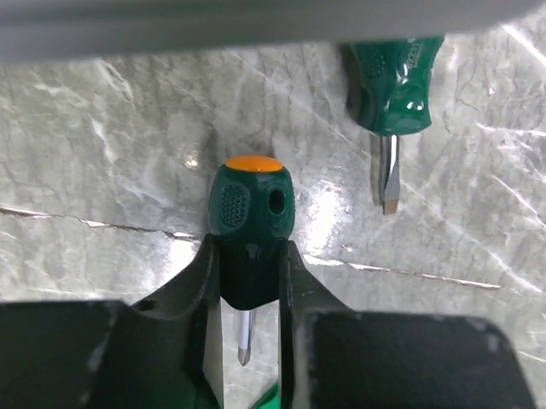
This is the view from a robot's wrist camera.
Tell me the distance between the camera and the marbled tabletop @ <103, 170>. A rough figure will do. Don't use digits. Fourteen centimetres
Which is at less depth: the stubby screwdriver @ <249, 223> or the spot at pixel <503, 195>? The stubby screwdriver @ <249, 223>
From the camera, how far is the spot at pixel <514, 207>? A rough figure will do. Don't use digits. Sixteen centimetres
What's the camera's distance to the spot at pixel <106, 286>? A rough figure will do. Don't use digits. Fifteen centimetres
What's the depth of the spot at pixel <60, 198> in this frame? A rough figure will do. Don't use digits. Fourteen centimetres
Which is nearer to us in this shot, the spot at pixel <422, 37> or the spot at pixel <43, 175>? The spot at pixel <422, 37>
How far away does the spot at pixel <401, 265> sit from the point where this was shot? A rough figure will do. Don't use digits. Seventeen centimetres
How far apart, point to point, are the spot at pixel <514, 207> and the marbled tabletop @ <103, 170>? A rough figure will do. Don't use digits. Nineteen centimetres
